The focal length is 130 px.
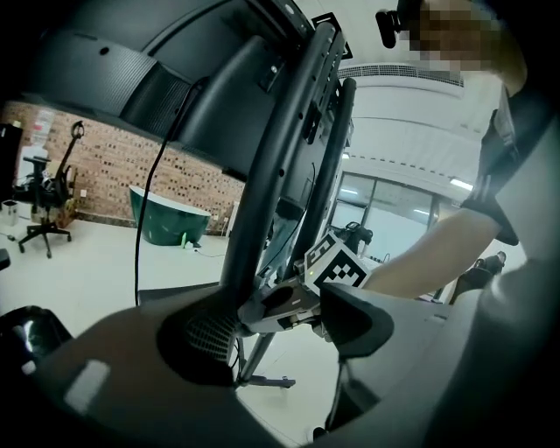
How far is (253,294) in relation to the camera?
175 millimetres

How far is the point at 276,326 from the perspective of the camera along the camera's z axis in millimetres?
149

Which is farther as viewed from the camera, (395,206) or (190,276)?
(395,206)

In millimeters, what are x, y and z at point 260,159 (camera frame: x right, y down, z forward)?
(-22, -78, 159)

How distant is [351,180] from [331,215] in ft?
3.946

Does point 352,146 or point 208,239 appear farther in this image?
point 352,146

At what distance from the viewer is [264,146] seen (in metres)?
0.157

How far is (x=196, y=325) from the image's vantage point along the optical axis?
46mm

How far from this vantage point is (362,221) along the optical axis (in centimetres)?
318.3

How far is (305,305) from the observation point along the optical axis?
0.139 meters

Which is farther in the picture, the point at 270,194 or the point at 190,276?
the point at 190,276

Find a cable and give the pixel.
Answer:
(145, 202)

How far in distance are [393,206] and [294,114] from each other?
398.1 cm

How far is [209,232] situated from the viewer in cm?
269.1

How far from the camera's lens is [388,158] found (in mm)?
2432

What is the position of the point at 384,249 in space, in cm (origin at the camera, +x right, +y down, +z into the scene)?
(271.1, 74.0, 280.0)

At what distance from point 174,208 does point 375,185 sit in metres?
4.422

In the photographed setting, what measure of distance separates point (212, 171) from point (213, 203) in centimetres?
66.5
